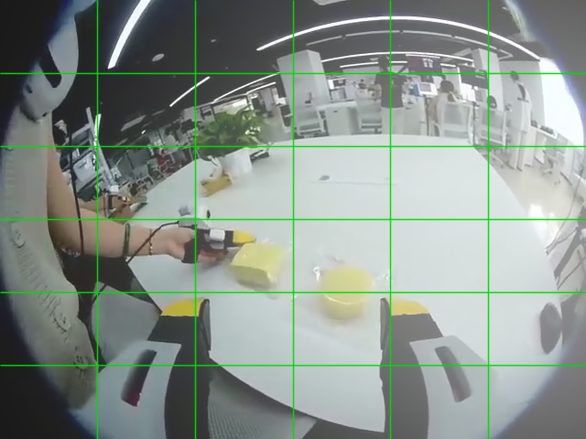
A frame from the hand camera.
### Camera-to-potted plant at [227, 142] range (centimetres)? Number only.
74.2

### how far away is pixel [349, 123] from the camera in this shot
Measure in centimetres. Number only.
290.2

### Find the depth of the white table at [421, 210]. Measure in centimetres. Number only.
39.4

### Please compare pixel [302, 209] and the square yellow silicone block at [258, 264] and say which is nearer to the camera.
square yellow silicone block at [258, 264]

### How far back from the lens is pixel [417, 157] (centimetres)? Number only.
62.9

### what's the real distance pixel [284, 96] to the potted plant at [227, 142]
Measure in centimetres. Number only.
517.0

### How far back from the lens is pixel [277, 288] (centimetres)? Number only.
33.3

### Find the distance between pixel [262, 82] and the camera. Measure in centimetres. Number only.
455.9

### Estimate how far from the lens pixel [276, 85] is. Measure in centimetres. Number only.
461.5

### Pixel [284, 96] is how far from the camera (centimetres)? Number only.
482.4

